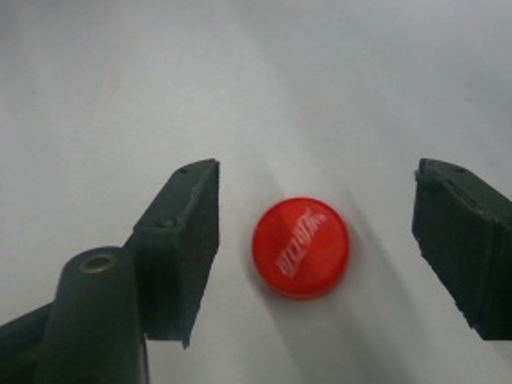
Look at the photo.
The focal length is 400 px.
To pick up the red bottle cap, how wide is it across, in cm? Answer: 2.8
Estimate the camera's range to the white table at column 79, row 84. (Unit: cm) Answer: 15.7
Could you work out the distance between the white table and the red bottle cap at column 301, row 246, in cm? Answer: 11.1
